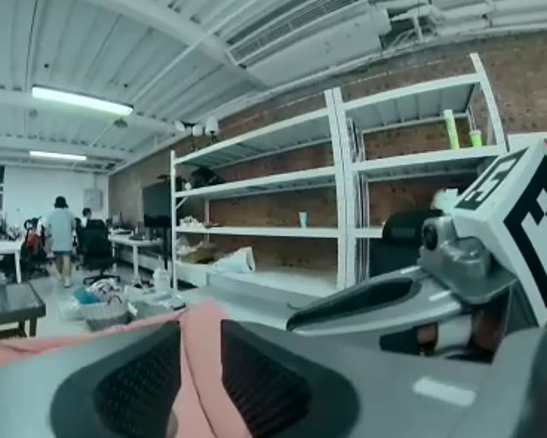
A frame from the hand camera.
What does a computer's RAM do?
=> Holds data temporarily while programs run
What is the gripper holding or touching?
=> Pink cloth, it seems
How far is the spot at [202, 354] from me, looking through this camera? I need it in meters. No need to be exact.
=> 0.5 m.
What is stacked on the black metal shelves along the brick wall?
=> The shelves along the brick wall are white, not black, and they're mostly empty with just a few items on them.
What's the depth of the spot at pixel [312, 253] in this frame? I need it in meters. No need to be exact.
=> 2.4 m.
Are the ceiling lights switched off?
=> No, the ceiling lights are on.
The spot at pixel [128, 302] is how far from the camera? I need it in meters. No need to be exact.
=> 1.8 m.
